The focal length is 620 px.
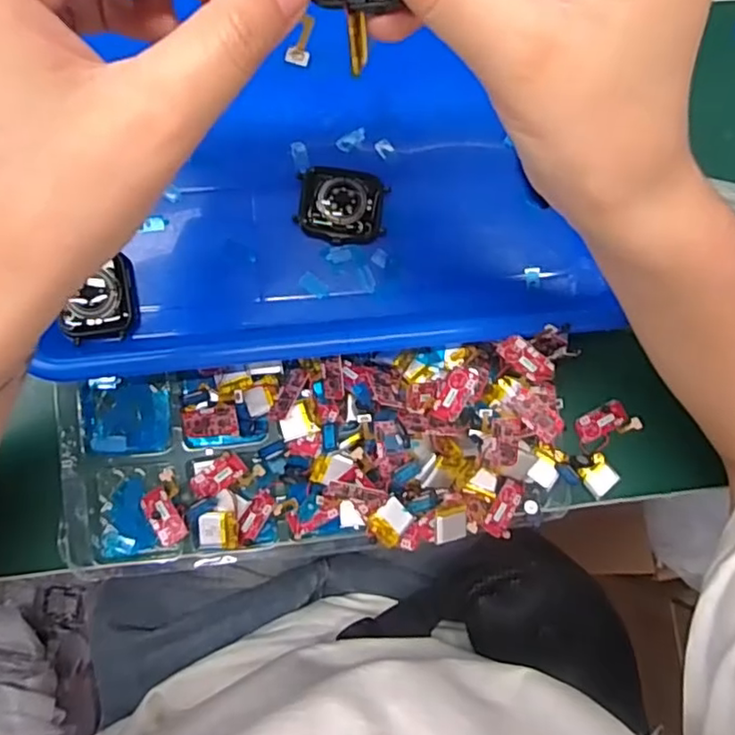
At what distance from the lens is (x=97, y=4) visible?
0.19 m

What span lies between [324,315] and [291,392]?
4.5 centimetres

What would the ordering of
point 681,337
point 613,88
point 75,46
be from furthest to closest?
point 681,337 > point 613,88 > point 75,46

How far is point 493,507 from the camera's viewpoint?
327 millimetres

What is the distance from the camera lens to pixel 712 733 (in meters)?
0.26

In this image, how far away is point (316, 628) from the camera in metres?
0.44

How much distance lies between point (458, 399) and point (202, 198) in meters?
0.17

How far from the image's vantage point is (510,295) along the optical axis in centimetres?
33.5

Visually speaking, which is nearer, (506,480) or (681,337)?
(681,337)

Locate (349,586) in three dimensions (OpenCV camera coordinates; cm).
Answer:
(-1.4, 16.9, 47.7)

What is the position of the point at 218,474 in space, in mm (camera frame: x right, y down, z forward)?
(-76, 54, 316)

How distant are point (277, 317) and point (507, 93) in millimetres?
191

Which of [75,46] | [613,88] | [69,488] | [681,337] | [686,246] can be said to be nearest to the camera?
[75,46]

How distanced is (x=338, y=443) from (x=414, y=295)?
0.09m

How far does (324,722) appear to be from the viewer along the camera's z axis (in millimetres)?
285

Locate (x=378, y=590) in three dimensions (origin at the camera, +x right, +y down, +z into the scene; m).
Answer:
(0.009, 0.174, 0.482)

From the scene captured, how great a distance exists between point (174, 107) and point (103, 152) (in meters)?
0.02

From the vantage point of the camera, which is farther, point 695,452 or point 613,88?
point 695,452

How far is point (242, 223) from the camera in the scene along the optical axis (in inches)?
12.83

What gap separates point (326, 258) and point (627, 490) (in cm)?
21.1

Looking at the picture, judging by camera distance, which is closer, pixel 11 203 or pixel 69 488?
pixel 11 203

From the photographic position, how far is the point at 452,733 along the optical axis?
27.5 cm

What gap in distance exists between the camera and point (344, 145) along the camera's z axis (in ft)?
1.08
